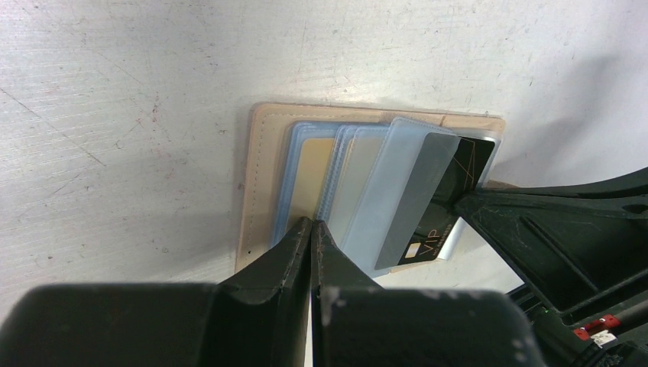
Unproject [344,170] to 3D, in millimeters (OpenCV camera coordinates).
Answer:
(10, -8, 156)

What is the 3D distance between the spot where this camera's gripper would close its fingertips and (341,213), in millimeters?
24

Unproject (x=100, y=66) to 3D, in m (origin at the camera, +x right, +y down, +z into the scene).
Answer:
(-0.066, -0.036, 0.097)

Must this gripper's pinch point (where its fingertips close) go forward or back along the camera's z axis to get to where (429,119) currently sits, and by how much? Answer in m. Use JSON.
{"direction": "forward", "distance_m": 0.022}

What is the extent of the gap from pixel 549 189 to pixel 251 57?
0.572ft

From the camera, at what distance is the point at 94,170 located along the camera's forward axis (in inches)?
4.27

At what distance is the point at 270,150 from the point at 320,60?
0.133 feet

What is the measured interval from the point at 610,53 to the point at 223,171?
271 mm

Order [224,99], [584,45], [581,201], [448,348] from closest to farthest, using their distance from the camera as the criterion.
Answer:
[448,348] < [224,99] < [581,201] < [584,45]

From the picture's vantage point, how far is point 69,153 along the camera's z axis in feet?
0.337

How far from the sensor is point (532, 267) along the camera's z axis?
18.3cm

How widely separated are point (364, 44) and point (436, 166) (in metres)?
0.081

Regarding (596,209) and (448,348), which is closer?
(448,348)

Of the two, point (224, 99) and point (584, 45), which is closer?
point (224, 99)

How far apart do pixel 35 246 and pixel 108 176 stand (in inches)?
1.34

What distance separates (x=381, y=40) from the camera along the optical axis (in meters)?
0.137

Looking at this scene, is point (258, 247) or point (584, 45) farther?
point (584, 45)

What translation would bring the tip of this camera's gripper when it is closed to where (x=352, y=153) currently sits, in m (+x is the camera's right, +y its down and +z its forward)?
(0.019, -0.033, 0.004)

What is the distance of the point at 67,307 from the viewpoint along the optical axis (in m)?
0.031

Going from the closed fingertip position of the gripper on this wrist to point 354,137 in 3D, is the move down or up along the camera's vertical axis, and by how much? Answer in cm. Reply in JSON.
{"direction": "up", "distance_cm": 4.0}

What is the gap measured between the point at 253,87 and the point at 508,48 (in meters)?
0.142

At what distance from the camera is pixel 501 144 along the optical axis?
0.694 ft

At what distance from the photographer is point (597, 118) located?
261mm

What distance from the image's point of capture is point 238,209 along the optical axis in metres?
0.142

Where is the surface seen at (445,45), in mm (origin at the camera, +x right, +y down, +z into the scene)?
(58, -67, 155)

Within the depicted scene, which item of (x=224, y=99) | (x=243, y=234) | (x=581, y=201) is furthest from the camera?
(x=581, y=201)

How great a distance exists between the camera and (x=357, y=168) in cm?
15.9
